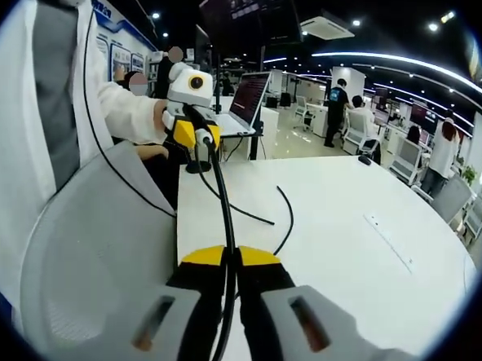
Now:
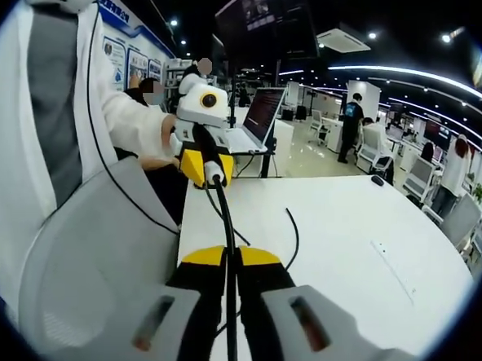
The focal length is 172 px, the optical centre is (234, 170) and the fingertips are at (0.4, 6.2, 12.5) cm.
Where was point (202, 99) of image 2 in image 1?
[190, 81]
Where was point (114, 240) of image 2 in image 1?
[113, 223]
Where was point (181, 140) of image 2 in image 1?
[173, 115]
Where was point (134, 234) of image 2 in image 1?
[131, 216]
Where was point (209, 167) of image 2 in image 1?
[199, 132]
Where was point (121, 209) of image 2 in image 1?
[119, 192]
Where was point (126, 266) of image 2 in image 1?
[126, 249]
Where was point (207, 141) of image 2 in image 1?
[196, 116]
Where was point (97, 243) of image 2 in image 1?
[96, 226]
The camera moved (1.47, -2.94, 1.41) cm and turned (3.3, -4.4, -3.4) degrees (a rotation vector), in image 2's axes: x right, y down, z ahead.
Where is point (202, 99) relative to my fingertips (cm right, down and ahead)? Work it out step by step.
Match in image 1: (190, 81)
Lens distortion: too large to triangulate
Estimated depth ≈ 24.3 cm
Right of the camera ≈ -4.8 cm
Down from the camera ≈ -10.9 cm
From the fingertips = (right, down, depth) - fingertips = (-4.8, -10.9, 24.3) - (0.4, 6.2, 12.5) = (-5.2, -17.1, 11.8) cm
Would the fingertips close on that exact spot? no
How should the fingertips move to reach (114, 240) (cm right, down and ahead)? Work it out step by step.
Match in image 1: (113, 223)
Lens distortion: too large to triangulate
Estimated depth ≈ 22.9 cm
Right of the camera ≈ -21.0 cm
Down from the camera ≈ 12.4 cm
From the fingertips = (right, down, depth) - fingertips = (-21.0, 12.4, 22.9) - (0.4, 6.2, 12.5) = (-21.4, 6.2, 10.4) cm
Would the fingertips close on that exact spot? no
